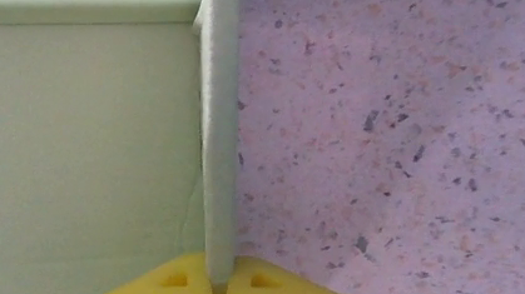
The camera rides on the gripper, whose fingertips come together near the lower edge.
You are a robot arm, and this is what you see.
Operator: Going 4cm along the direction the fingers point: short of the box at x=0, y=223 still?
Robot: no
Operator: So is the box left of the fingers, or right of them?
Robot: left
